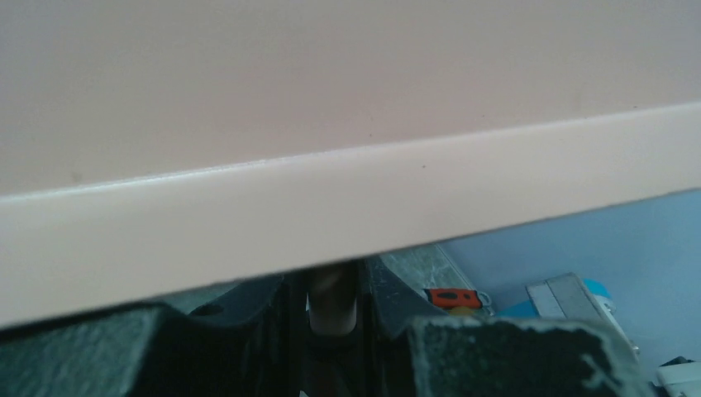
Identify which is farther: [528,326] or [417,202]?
[417,202]

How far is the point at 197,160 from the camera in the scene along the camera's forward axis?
8.3 centimetres

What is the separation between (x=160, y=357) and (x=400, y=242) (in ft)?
0.169

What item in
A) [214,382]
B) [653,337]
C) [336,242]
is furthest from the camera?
[653,337]

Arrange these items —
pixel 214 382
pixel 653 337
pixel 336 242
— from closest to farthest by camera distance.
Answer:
pixel 214 382
pixel 336 242
pixel 653 337

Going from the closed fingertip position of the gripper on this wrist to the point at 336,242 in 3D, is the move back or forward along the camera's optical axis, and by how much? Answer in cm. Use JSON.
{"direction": "back", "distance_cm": 7.6}

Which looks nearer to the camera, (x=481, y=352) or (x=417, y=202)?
(x=481, y=352)

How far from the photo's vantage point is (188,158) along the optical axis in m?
0.082

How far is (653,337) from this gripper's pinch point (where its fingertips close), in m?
0.551

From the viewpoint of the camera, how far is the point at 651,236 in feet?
1.528

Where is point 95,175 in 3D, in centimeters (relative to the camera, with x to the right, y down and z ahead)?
(-5.7, -0.6, 7.9)

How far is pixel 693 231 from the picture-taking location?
43.2 cm

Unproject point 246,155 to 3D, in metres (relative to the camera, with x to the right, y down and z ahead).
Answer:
(-0.024, -0.011, 0.085)

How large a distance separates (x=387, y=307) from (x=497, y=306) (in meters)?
0.665

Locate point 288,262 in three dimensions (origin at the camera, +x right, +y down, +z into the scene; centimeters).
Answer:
(-1.2, 1.2, 6.9)

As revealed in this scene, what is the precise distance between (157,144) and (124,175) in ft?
0.033

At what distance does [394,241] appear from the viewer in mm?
74

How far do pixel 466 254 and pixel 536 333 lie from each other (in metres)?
0.723

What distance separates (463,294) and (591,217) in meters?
0.230

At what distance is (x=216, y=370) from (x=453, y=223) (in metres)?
0.060

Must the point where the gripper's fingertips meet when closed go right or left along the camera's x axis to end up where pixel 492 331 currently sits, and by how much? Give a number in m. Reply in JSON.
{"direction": "right", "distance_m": 0.019}

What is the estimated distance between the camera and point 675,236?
17.55 inches

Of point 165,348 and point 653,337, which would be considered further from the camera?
point 653,337

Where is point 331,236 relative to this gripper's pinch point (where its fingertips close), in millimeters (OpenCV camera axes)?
(2, -10, -75)

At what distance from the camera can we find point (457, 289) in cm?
62.2

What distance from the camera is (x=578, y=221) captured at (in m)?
0.538

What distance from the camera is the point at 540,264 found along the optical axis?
593 millimetres
